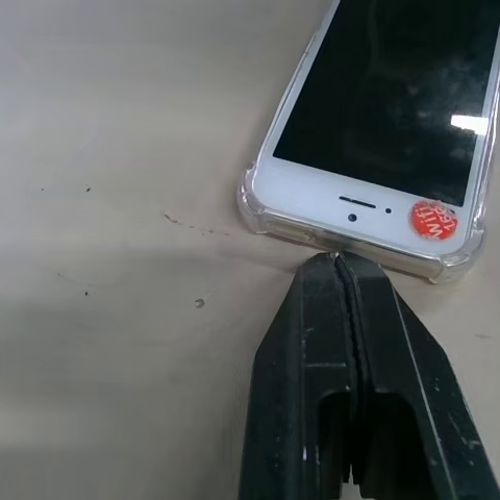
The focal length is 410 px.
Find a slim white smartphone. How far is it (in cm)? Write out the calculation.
Pixel: (371, 167)
Endpoints: (274, 117), (492, 143)
Size in pixels = √((492 - 274)² + (143 - 117)²) = 220 px
Physical size ≈ 5.9 cm
Depth = focal length × physical size / size in pixels = 410 × 5.9 / 220 = 11.0 cm
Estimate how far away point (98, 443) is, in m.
0.085
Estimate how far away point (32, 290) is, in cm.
10.1
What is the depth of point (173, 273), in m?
0.103
